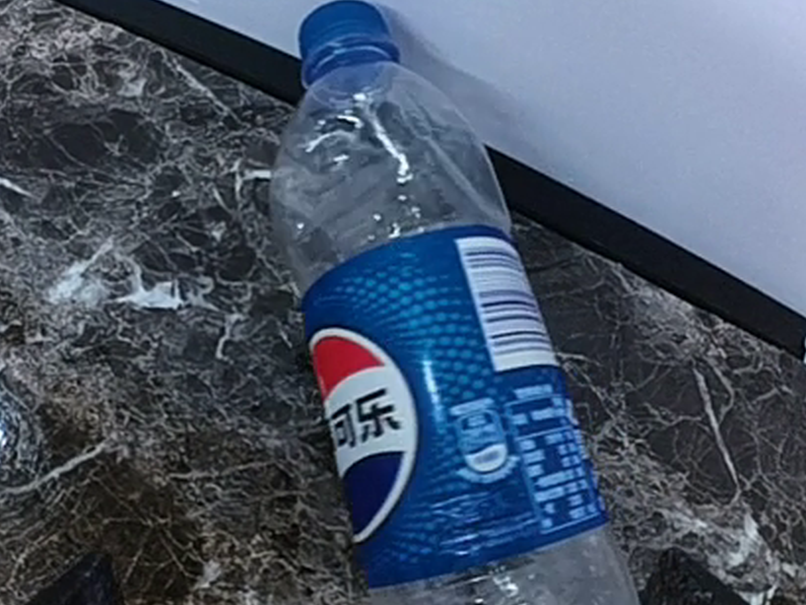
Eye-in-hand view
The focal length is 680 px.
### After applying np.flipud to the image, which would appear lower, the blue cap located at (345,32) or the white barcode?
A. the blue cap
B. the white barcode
A.

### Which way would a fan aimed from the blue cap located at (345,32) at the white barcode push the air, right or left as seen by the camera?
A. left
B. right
B.

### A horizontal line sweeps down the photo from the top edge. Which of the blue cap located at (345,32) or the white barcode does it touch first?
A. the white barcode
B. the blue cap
B.

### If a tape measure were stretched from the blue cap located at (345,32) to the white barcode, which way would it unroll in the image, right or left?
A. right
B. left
A.

